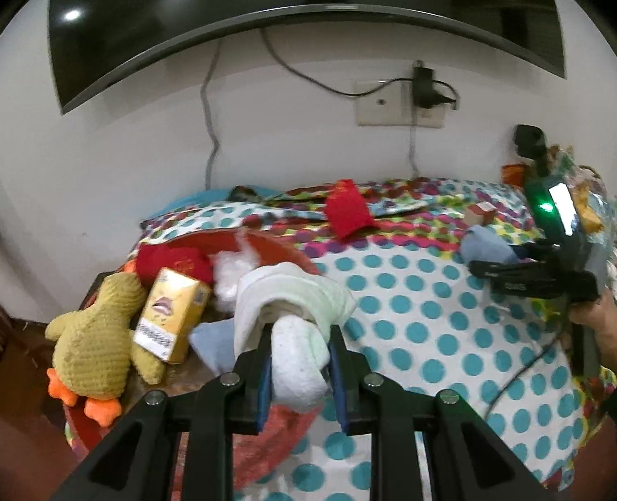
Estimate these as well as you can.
What's the camera depth reading for the red tray at <281, 248>? Tell me briefly.
Looks like 0.29 meters.
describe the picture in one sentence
A gripper holds a whitish cloth over a round red tray with a plush toy and other items, on a table with a dotted cover, while another handheld device is held at the right.
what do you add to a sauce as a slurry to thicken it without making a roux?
cornstarch mixed with cold water
what depth is the spot at <185, 127> at
Tell me briefly.
Close to 0.38 meters.
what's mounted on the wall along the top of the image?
It looks like a large black flat-screen TV.
Estimate how far from the lens the small blue cloth at <213, 346> is. Tell me briefly.
0.19 meters.
How far away does the spot at <424, 272> sit from the point where this was shot? Tell me briefly.
0.28 meters from the camera.
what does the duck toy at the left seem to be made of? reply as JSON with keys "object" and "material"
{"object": "duck toy", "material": "plush fabric"}
